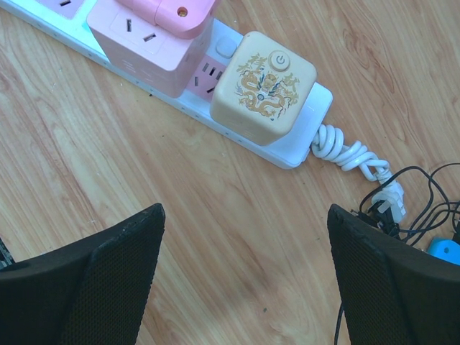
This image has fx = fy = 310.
Q1. Which way should the camera pan to push the pink adapter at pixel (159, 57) further from the centre of the view, right or left?
A1. right

Q2. If the frame stays fixed, which way must the picture move to put the pink adapter in the centre, right or left?
A2. right

Q3. A horizontal line sweeps down the photo from the top edge. Which of the white power strip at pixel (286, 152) or the cream cube plug does it touch first?
A3. the cream cube plug

